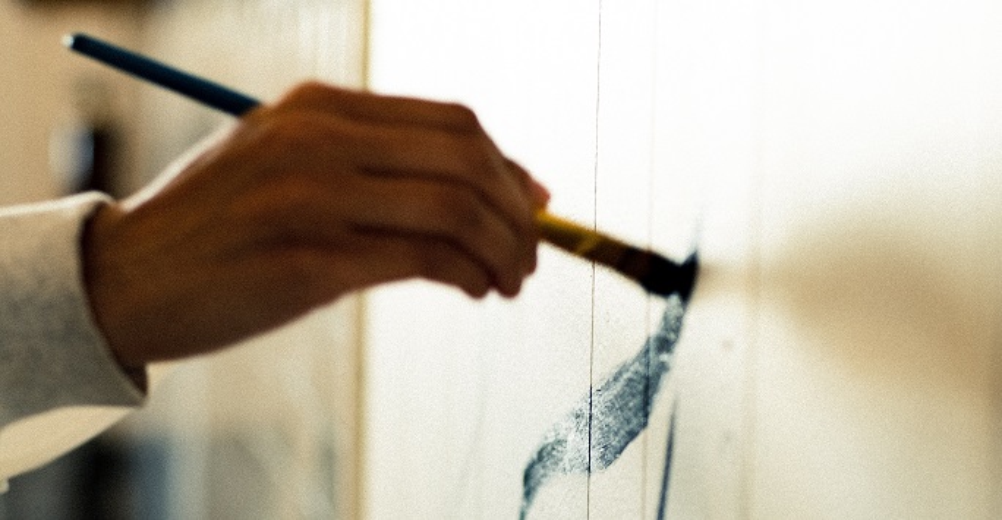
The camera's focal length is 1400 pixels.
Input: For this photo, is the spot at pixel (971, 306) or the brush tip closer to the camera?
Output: the spot at pixel (971, 306)
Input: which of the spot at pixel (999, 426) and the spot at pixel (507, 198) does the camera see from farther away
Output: the spot at pixel (507, 198)
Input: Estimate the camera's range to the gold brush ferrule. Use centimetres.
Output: approximately 58 centimeters
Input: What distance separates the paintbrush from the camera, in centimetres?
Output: approximately 56 centimeters
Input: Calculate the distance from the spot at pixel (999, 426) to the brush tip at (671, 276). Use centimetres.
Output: approximately 15 centimeters
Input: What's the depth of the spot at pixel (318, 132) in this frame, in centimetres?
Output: approximately 47 centimeters
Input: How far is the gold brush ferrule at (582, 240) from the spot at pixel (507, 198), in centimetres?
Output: approximately 8 centimeters
